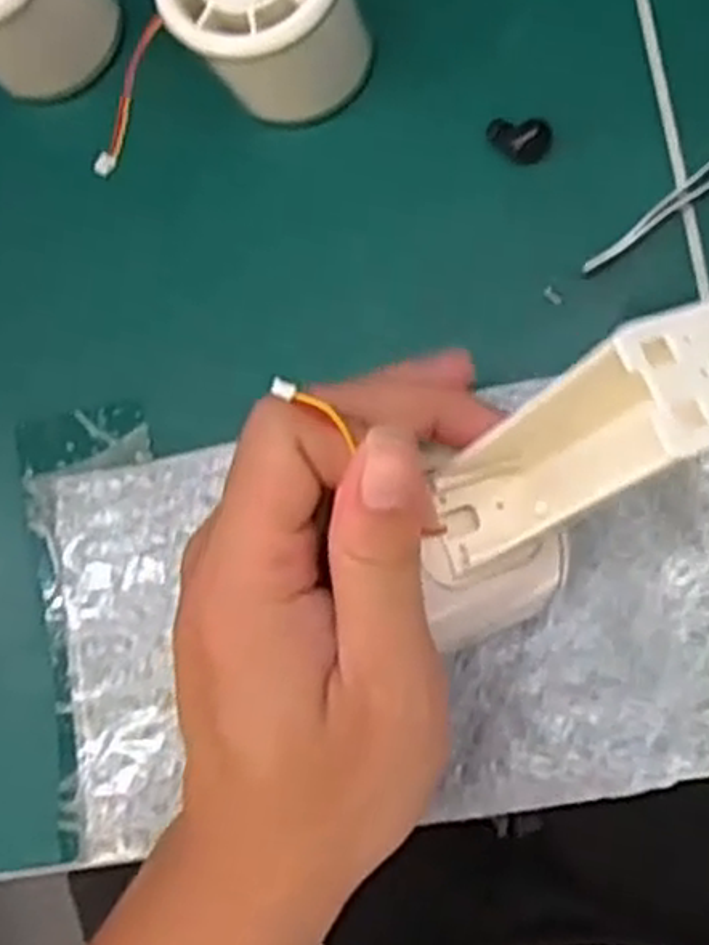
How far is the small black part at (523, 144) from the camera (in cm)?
36.1
